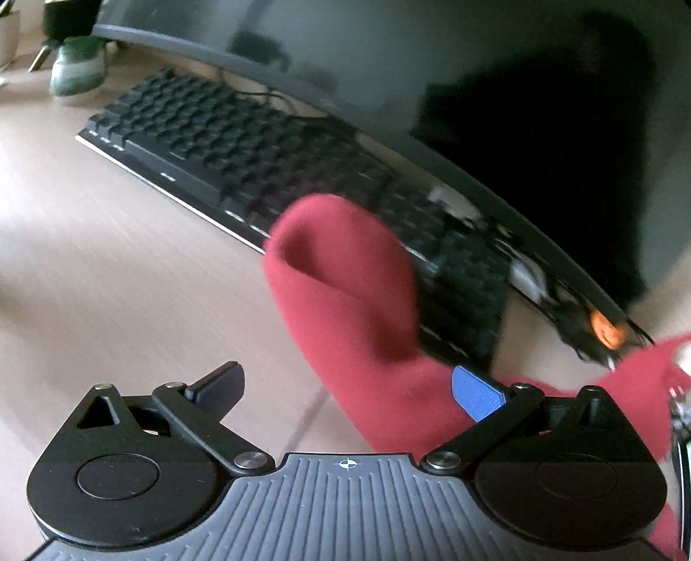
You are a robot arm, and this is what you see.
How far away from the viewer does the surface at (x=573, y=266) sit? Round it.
23 centimeters

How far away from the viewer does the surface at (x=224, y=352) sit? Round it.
17 centimeters

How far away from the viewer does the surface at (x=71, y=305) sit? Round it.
14 centimeters

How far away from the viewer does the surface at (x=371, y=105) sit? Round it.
22 centimeters

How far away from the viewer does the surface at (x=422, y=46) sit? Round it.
18 centimeters

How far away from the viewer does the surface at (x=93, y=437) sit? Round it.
5 centimeters

